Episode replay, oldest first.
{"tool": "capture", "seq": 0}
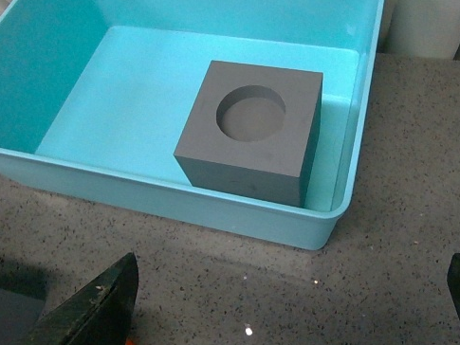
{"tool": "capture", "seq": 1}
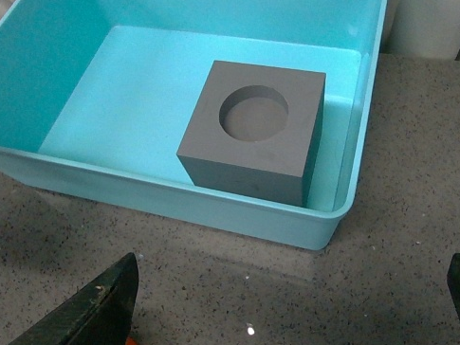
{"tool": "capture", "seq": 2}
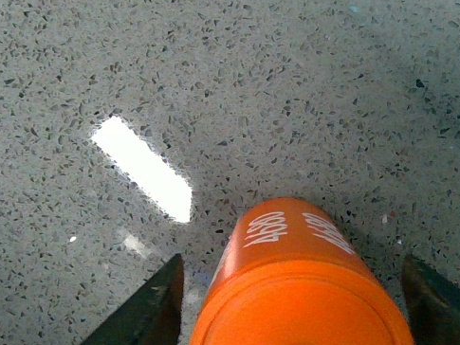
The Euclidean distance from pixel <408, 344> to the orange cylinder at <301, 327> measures 0.02 m.
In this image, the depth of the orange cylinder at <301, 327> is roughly 0.07 m.
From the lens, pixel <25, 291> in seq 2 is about 0.16 m away.
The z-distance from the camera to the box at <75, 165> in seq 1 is 0.25 m.
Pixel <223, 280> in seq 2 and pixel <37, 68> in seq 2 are 0.13 m apart.
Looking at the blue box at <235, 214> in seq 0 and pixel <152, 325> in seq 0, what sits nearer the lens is the blue box at <235, 214> in seq 0.
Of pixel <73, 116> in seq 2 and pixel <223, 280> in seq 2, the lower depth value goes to pixel <223, 280> in seq 2.
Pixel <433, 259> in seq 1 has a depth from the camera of 0.28 m.
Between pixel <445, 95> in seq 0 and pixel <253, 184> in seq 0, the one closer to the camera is pixel <253, 184> in seq 0.
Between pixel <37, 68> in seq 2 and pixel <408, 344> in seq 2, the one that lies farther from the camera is pixel <37, 68> in seq 2.
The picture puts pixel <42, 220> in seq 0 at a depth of 0.36 m.
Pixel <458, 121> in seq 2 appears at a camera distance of 0.14 m.
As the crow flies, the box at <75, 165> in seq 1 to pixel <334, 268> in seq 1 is 0.20 m.
